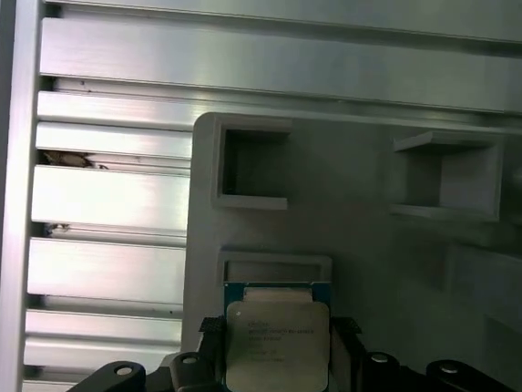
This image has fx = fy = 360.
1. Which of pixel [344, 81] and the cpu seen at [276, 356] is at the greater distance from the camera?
pixel [344, 81]
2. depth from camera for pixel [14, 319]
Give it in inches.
7.5 in
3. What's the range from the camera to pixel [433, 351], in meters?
0.197 m
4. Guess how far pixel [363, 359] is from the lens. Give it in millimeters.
111 mm
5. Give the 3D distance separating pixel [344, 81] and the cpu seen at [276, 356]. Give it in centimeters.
14.2 cm
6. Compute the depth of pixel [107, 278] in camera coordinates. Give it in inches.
7.6 in
